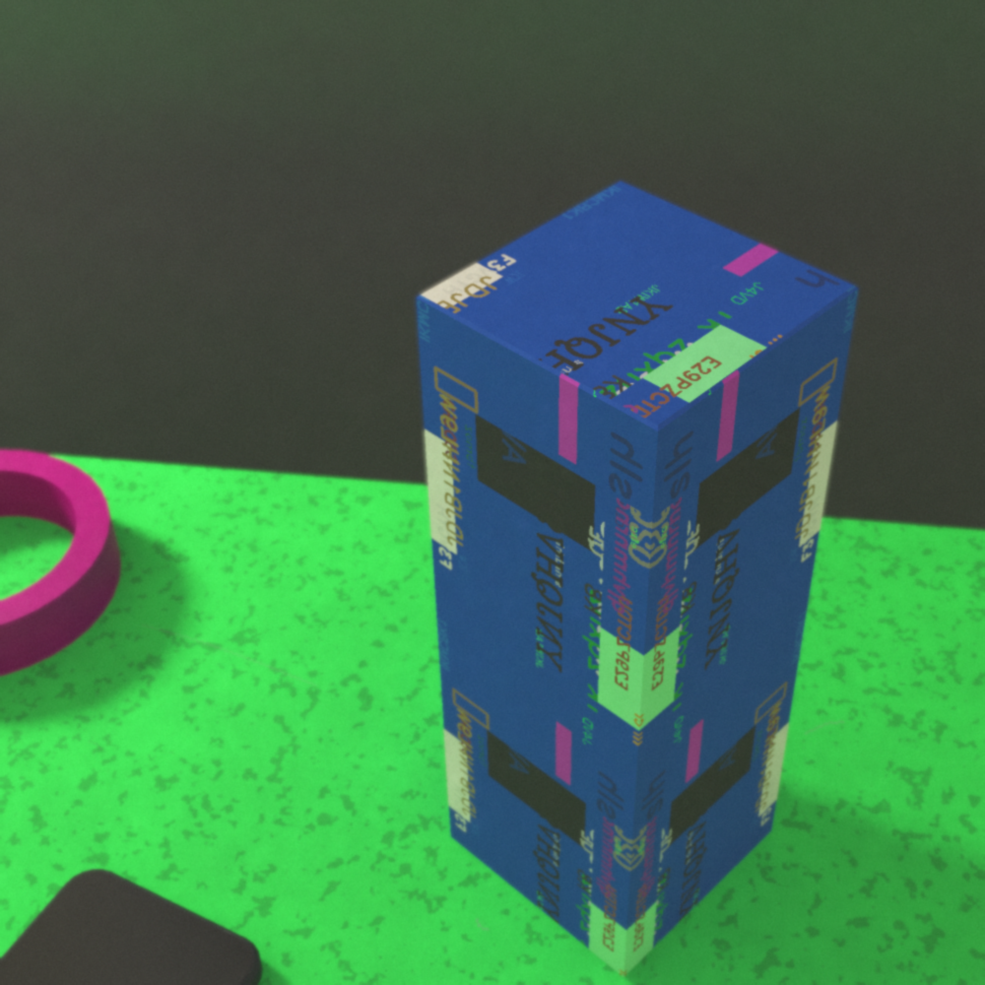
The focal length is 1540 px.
Prompt: Determine whether point (627, 850) is positioned at a distance of less than 53 centimetres from the camera.
Response: yes

Prompt: Determine whether the box at (624, 550) is positioned at a distance of less than 53 centimetres from the camera.
Response: yes

Prompt: Determine whether point (475, 661) is positioned at a distance of less than 90 centimetres from the camera.
Response: yes

Prompt: Determine whether point (965, 296) is positioned at a distance of less than 44 centimetres from the camera.
Response: no

Prompt: Determine whether point (727, 86) is positioned at a distance of less than 100 centimetres from the camera.
Response: yes

